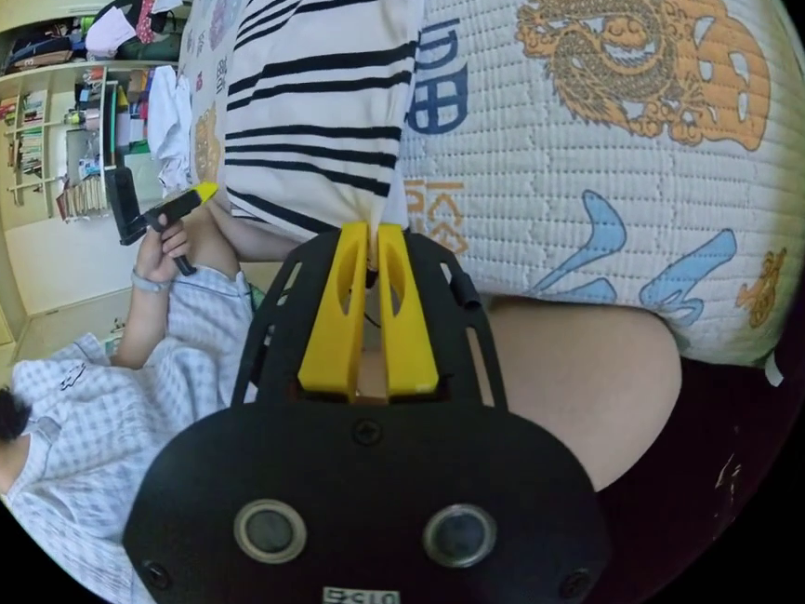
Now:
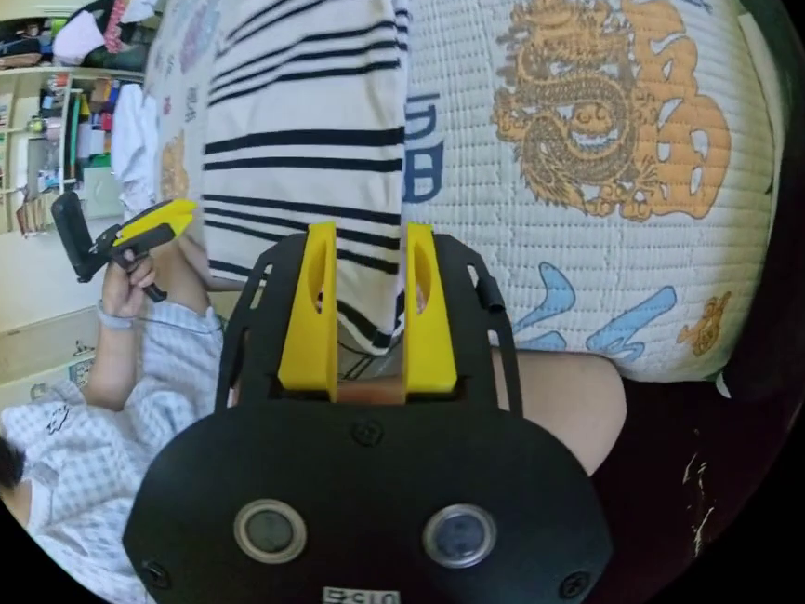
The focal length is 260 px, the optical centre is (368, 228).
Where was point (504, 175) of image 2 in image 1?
[535, 94]
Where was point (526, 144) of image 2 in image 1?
[557, 59]
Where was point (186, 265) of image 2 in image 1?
[217, 233]
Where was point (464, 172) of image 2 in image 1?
[491, 95]
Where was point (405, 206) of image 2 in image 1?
[428, 136]
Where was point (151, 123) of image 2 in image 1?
[184, 101]
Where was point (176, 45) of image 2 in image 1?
[205, 24]
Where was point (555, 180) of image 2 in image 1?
[593, 95]
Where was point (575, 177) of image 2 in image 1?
[615, 92]
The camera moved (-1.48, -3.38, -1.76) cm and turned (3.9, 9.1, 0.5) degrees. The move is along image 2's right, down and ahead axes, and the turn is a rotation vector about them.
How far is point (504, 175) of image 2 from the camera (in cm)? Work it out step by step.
In image 1: (535, 94)
Lens distortion: too large to triangulate
Depth by eye ≈ 15.5 cm
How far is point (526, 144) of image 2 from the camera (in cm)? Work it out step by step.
In image 1: (557, 59)
Lens distortion: too large to triangulate
Depth by eye ≈ 14.5 cm
